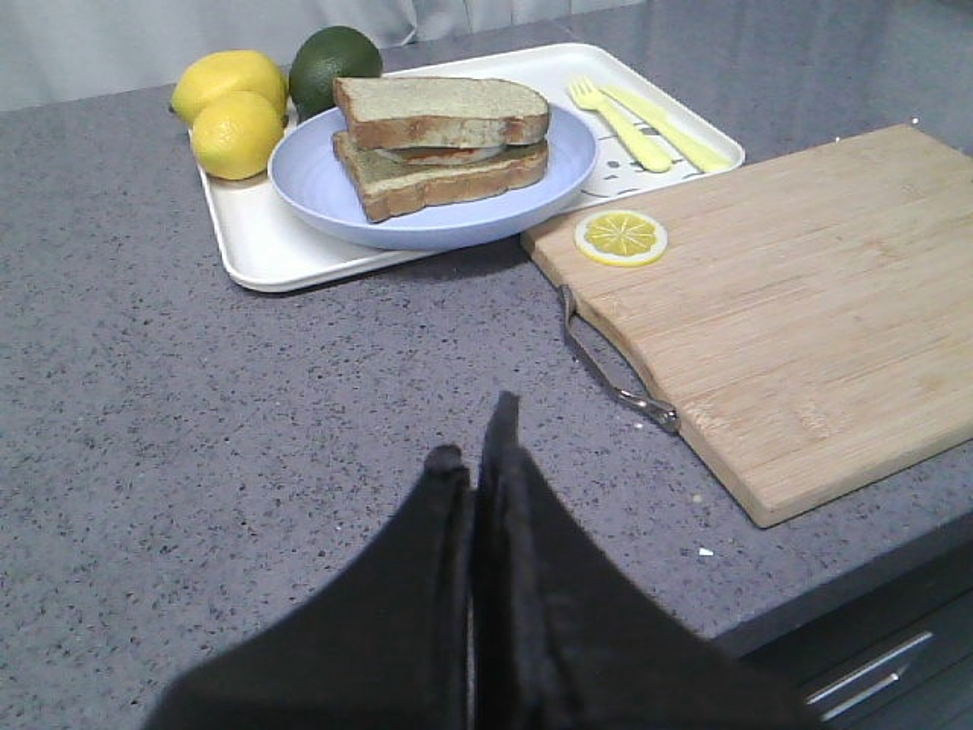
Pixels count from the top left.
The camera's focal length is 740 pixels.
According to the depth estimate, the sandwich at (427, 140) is 18.5 inches from the camera.
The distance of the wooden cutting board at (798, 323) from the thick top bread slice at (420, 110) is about 10.3 inches.
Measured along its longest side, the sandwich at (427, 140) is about 6.0 inches.
